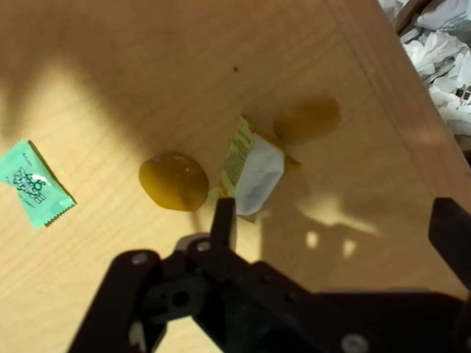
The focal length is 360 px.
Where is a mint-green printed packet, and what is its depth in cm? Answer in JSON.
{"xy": [34, 184], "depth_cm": 25.4}
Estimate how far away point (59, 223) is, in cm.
26.8
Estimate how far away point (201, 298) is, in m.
0.116
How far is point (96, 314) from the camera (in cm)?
8.5
